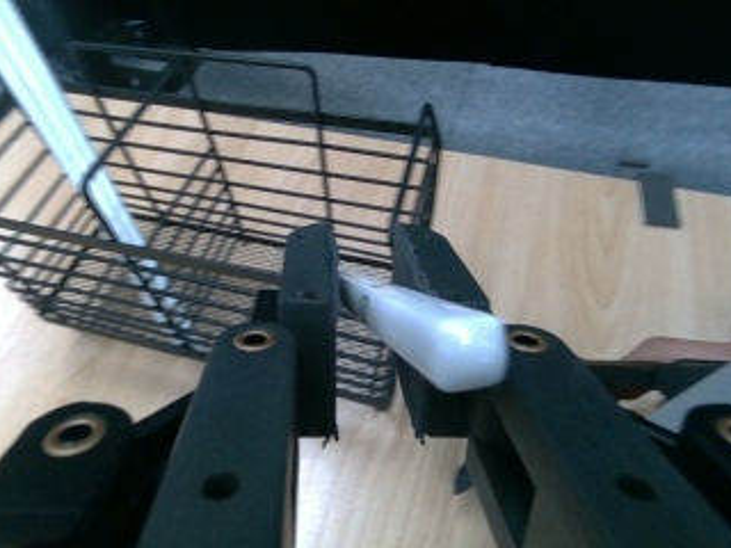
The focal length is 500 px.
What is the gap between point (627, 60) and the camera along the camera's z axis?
3.705 feet

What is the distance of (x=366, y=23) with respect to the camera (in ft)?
4.15

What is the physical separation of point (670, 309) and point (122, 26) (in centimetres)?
181.8

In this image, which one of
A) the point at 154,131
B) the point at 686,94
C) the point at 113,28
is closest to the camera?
the point at 154,131

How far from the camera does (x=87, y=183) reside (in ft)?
0.70

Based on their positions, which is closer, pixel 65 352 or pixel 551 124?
pixel 65 352

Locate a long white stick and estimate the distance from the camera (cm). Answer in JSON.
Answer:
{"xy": [53, 113], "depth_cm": 21.4}

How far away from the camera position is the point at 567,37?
112.4 cm

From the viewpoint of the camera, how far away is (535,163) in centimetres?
121.0

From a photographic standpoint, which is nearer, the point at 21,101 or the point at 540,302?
the point at 21,101

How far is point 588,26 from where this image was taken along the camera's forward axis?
3.570 ft

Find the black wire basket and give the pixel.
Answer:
(225, 172)

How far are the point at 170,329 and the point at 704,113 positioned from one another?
1.46 meters

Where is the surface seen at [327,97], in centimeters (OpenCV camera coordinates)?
(-10.9, -50.5, 140.9)

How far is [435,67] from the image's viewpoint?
1.45 meters

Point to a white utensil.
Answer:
(439, 336)

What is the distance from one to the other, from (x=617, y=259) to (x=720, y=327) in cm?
6.3

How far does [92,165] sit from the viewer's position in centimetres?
21.3

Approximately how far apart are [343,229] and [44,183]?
0.806ft

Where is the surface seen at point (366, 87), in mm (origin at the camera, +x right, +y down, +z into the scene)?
(1, -531, 1417)
